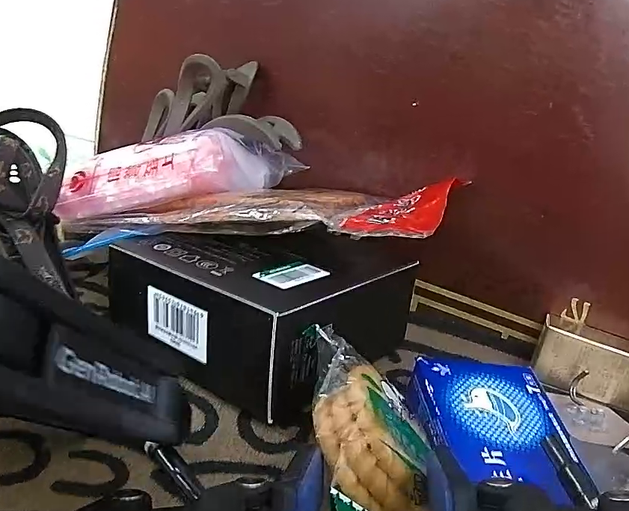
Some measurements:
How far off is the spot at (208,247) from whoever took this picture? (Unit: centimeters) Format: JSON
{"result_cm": 23.6}
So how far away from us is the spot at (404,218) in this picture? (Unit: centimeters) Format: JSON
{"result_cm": 20.7}
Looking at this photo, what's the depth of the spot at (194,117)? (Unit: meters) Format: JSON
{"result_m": 0.286}
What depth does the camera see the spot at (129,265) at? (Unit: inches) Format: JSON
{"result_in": 8.9}
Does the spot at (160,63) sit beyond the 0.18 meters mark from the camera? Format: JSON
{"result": true}
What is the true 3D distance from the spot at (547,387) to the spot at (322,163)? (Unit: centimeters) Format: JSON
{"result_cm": 16.6}
